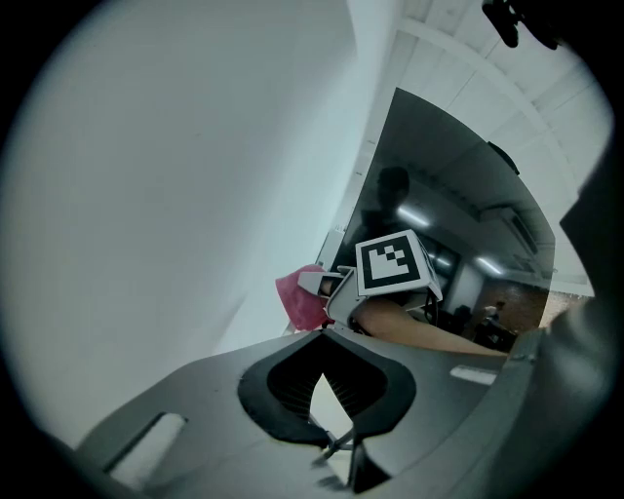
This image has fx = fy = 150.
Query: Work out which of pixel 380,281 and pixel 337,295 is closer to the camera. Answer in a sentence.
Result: Between pixel 380,281 and pixel 337,295, the one more in the foreground is pixel 380,281.
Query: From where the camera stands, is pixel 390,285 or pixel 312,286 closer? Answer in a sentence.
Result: Comparing pixel 390,285 and pixel 312,286, the smaller distance from the camera belongs to pixel 390,285.
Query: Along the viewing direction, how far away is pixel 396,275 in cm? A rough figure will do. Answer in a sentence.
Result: The range from the camera to pixel 396,275 is 12 cm.
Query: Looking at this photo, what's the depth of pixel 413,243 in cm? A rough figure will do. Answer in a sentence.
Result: The camera is separated from pixel 413,243 by 13 cm.
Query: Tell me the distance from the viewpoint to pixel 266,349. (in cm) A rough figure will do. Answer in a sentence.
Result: Relative to the camera, pixel 266,349 sits at a depth of 7 cm.
